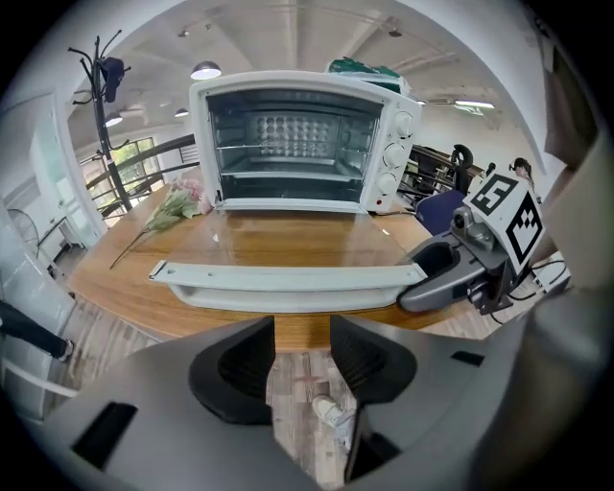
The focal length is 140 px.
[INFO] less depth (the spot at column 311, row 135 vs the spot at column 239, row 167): The spot at column 239, row 167.
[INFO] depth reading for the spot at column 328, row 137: 39 cm.
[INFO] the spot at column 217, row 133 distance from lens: 21 cm.
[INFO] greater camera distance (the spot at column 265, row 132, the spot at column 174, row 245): The spot at column 265, row 132.
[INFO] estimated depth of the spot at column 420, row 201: 75 cm.
